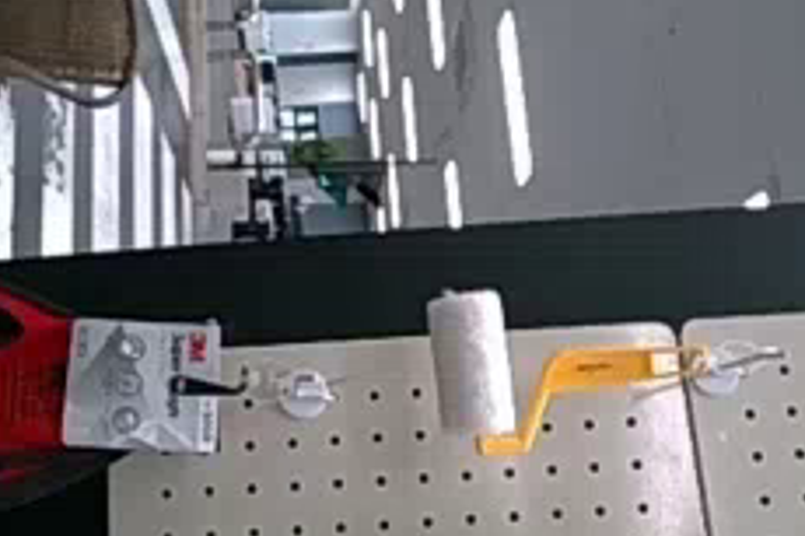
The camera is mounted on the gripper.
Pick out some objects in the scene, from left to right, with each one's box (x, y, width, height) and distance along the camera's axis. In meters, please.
1. clear plastic hook: [242, 364, 101, 56]; 0.522 m
2. paint roller: [427, 291, 283, 164]; 0.419 m
3. clear plastic hook: [696, 340, 92, 56]; 0.519 m

